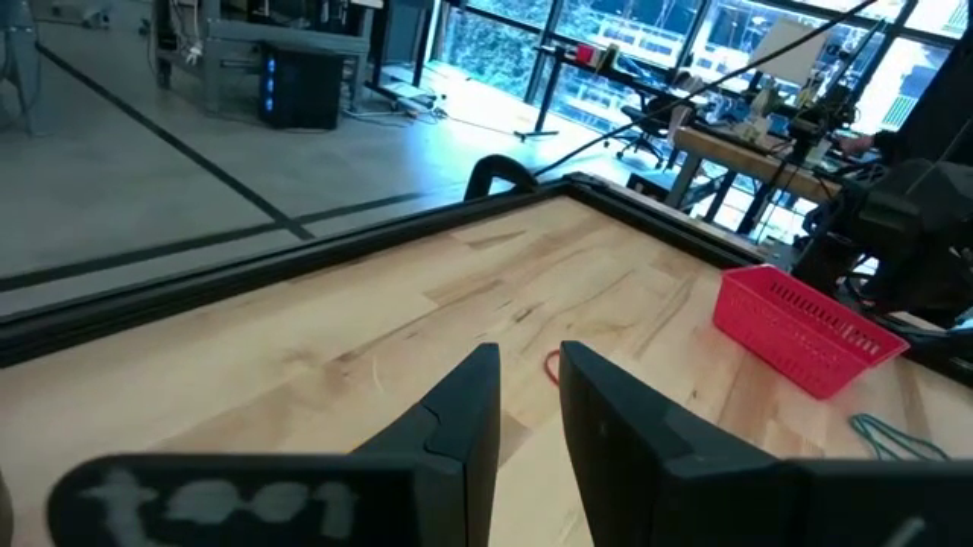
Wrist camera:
The gripper's remaining advance to be level with the small red square plastic bin at (818, 342) is 297 millimeters.
The left/right displacement of the small red square plastic bin at (818, 342) relative to the tool tip is 284 millimeters right.
